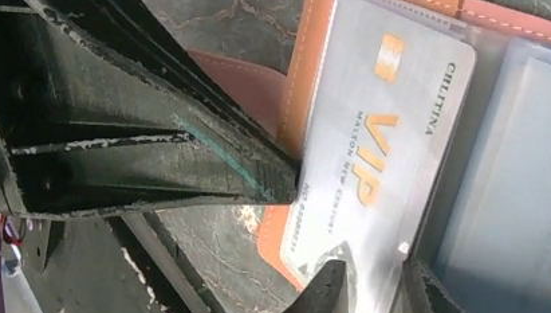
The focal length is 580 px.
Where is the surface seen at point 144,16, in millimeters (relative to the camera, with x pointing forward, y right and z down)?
(182, -37, -40)

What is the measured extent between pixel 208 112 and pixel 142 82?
1.9cm

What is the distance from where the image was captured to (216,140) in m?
0.177

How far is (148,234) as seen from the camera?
29.6cm

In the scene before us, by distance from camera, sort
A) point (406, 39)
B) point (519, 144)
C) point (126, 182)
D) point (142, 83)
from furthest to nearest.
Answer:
point (126, 182) → point (142, 83) → point (406, 39) → point (519, 144)

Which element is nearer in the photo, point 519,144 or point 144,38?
point 519,144

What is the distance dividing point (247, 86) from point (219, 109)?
38 mm

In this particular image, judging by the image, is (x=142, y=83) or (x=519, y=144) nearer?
(x=519, y=144)

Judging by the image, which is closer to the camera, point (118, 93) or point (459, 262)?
point (459, 262)

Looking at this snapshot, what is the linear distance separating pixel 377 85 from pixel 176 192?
75mm

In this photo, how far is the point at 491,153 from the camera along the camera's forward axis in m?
0.126

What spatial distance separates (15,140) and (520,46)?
0.139m

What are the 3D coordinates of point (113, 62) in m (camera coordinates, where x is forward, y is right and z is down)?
(0.165, -0.042, -0.024)

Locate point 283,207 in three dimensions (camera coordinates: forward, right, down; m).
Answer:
(0.200, 0.003, 0.018)

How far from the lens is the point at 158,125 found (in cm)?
17.9

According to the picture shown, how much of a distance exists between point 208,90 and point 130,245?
0.501 feet

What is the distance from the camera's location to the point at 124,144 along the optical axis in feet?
0.592

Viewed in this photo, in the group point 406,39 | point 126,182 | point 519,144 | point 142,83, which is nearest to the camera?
point 519,144

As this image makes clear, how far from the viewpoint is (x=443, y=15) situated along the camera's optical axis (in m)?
0.140

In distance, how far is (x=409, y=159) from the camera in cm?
14.4

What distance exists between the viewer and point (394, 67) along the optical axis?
5.83 inches

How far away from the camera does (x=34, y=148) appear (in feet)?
0.589

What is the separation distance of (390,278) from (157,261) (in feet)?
0.542
